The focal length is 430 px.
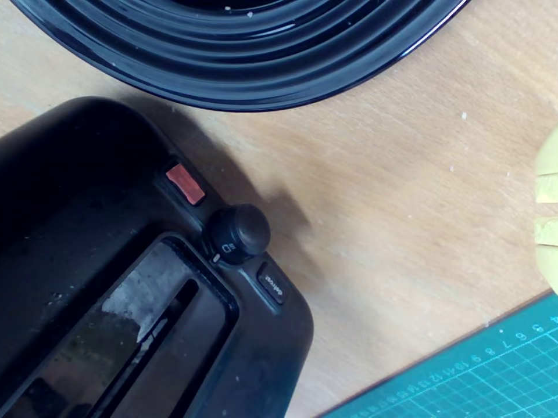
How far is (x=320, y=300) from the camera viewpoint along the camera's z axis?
37.3 cm

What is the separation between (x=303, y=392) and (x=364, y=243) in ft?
0.744

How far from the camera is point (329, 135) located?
0.281 metres

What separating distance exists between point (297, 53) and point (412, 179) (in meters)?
0.107

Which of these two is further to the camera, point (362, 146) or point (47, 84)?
point (47, 84)

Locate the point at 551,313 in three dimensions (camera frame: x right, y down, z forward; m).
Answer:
(0.187, 0.072, 0.289)

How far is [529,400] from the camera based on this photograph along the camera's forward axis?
0.341 metres

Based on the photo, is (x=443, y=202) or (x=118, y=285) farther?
(x=443, y=202)

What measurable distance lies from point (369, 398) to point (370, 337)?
0.084 meters

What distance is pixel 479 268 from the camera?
29.4 centimetres

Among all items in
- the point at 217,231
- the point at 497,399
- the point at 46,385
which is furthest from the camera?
the point at 497,399

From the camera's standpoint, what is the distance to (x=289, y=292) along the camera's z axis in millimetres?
311

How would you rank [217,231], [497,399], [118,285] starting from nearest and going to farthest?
[118,285] < [217,231] < [497,399]

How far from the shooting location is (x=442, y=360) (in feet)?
1.159

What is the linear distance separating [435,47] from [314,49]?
0.065 metres

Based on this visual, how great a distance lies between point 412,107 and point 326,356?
0.263 m

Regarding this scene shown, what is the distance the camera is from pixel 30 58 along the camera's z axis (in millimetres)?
351

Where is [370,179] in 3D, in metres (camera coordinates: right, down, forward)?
(0.062, -0.020, 0.288)

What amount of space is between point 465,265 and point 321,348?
0.172 meters

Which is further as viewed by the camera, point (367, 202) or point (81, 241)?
point (367, 202)

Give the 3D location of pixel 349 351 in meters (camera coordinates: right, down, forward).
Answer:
(0.065, 0.133, 0.398)

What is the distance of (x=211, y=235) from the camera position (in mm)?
270

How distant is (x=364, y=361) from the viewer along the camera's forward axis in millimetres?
397
